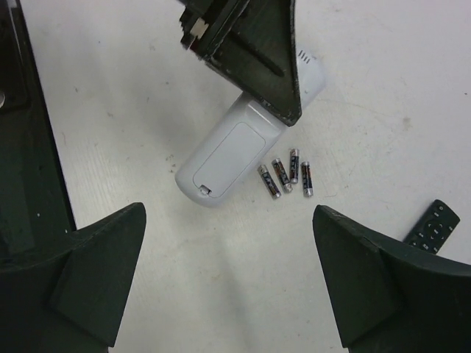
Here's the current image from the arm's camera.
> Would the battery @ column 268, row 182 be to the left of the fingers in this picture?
No
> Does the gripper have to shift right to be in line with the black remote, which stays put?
Yes
